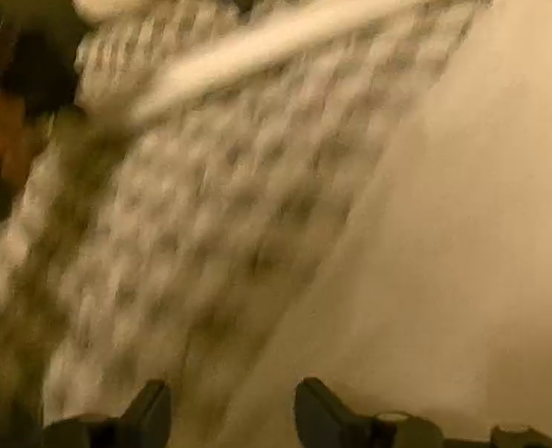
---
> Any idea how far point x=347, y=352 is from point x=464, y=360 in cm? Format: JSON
{"answer_cm": 4.0}
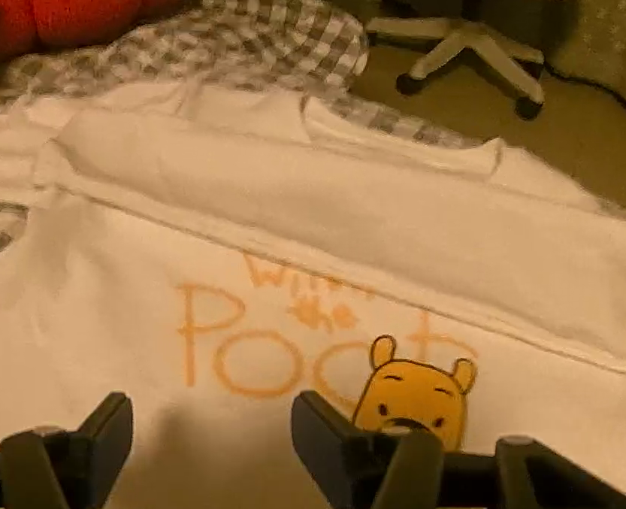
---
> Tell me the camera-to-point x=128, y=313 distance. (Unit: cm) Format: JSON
{"answer_cm": 24.5}
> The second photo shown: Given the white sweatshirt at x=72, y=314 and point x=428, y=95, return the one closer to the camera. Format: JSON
{"answer": "white sweatshirt at x=72, y=314"}
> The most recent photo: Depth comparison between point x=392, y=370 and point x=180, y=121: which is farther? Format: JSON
{"answer": "point x=180, y=121"}
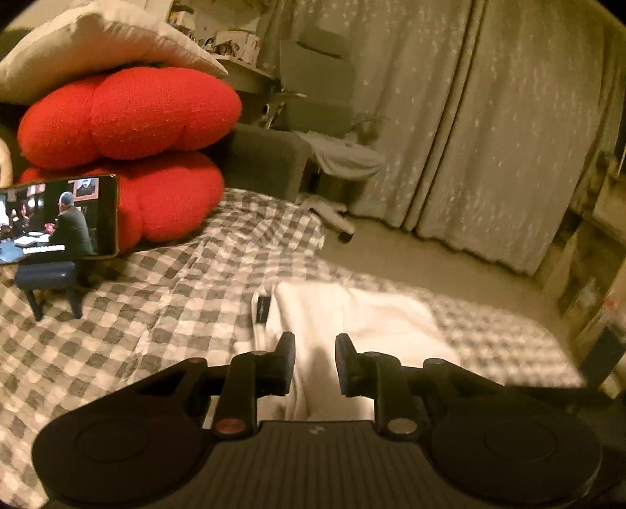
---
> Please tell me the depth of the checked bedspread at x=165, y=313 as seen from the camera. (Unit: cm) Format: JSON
{"answer_cm": 24.7}
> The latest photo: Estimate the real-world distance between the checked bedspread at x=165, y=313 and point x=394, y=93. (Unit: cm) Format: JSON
{"answer_cm": 181.3}
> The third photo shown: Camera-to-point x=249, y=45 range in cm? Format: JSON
{"answer_cm": 138.6}
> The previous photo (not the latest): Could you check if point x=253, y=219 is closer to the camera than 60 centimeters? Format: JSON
{"answer": true}
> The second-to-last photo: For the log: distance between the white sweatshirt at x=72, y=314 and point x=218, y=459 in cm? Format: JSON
{"answer_cm": 9.8}
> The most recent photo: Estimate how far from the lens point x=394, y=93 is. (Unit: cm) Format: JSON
{"answer_cm": 151.3}
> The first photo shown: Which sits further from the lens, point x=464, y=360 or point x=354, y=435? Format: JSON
{"answer": "point x=464, y=360"}
